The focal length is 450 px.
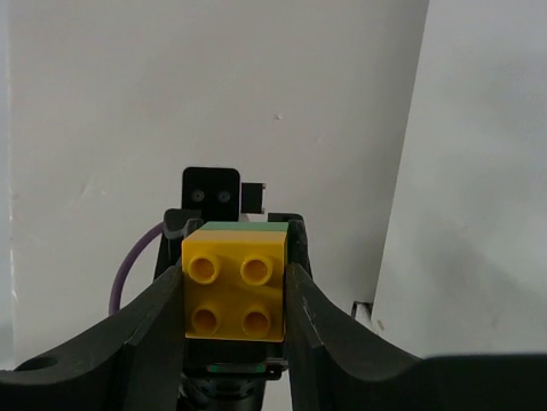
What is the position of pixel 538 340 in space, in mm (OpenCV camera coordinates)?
(172, 88, 297)

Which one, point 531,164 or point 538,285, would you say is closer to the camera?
point 538,285

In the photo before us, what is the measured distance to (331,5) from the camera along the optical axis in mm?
624

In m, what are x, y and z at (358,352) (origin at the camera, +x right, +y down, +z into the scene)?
(0.014, 0.025, 0.076)

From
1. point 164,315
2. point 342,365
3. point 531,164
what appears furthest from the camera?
point 531,164

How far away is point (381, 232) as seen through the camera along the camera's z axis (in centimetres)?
70.6

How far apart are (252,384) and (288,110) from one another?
1.459 ft

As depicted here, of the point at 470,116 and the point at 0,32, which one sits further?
the point at 0,32

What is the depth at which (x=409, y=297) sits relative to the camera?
52.9cm

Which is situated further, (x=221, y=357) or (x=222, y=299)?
(x=221, y=357)

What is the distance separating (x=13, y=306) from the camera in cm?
68.3

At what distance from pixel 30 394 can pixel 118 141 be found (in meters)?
0.64

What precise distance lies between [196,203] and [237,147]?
35.0 centimetres

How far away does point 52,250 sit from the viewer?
66.9 cm

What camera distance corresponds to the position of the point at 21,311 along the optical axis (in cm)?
68.8

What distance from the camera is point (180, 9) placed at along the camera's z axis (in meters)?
0.61

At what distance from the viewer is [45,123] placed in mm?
627

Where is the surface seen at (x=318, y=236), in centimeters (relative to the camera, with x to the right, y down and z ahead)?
(6.9, 4.8, 70.2)

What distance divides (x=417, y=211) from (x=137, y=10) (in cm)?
44.9

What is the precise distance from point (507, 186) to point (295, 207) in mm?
365

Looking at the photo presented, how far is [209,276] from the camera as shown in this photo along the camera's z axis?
0.14 meters

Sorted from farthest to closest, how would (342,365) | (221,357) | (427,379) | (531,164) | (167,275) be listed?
(531,164)
(221,357)
(167,275)
(342,365)
(427,379)

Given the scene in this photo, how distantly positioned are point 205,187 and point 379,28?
1.434 ft
